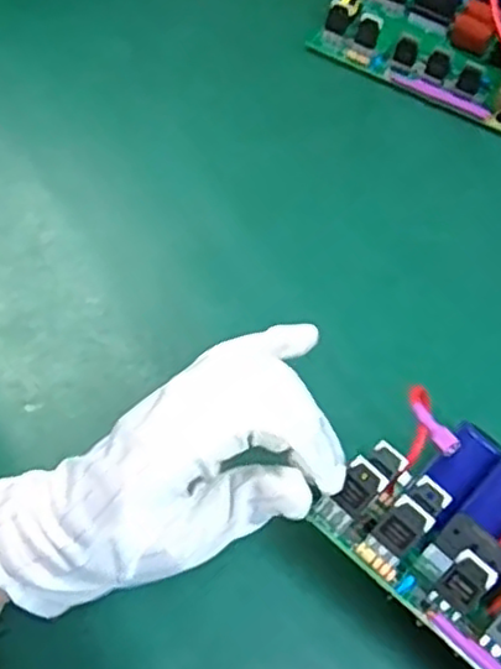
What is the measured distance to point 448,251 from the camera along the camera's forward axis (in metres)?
0.495

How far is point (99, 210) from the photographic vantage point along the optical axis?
0.504m

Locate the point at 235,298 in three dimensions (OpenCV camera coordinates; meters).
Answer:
(-0.009, -0.022, 0.481)

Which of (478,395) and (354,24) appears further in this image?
(354,24)

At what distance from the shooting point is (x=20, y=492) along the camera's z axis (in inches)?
13.26

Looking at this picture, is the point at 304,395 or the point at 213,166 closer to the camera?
the point at 304,395

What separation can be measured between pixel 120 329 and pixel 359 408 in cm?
14.9

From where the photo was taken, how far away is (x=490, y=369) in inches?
18.38

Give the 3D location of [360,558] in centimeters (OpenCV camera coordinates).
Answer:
(4.2, 8.5, 29.5)

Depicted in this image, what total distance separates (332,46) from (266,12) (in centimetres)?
6.5

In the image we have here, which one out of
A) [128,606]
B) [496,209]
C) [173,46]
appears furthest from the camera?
[173,46]

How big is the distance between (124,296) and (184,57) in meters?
0.200

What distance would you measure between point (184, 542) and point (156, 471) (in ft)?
0.106

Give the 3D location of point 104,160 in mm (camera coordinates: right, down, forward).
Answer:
(-98, -117, 523)

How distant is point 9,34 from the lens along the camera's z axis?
564 mm

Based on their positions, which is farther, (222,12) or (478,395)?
(222,12)

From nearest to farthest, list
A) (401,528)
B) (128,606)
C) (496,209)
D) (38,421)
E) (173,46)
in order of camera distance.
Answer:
(401,528)
(128,606)
(38,421)
(496,209)
(173,46)

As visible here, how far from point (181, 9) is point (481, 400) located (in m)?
0.358

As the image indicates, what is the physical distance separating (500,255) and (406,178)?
0.080m

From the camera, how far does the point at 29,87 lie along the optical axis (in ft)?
1.790

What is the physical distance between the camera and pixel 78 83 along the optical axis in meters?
0.549

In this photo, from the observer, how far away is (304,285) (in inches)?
19.26

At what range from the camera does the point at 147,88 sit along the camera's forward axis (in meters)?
0.550
